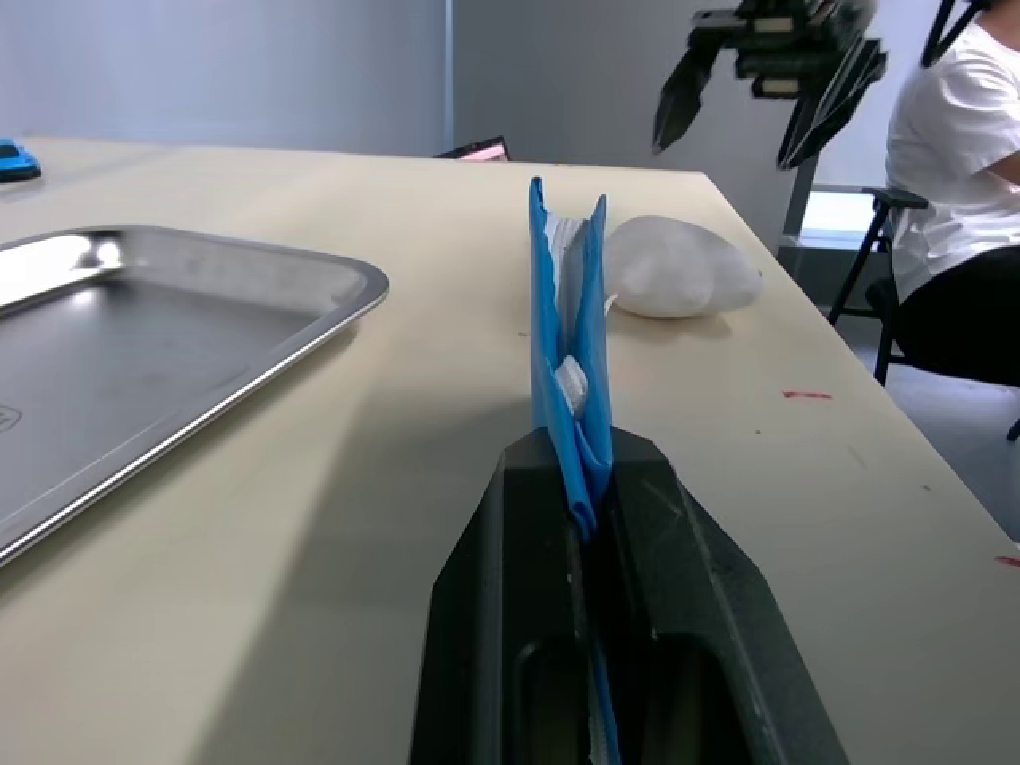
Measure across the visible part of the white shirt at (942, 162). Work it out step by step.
Actual span ≈ 18.0 cm
Edges: (886, 162), (993, 162)
Span in pixels = 993 - 886 = 107 px
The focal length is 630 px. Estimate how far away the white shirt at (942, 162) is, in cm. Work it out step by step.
Distance from the camera = focal length * actual span / span in pixels = 630 * 18.0 / 107 = 106.0 cm
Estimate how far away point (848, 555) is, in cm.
18.0
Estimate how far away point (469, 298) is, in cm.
34.1
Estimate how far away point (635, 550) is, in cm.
6.3
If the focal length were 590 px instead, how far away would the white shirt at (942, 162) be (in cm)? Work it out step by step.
Distance from the camera = focal length * actual span / span in pixels = 590 * 18.0 / 107 = 99.3 cm
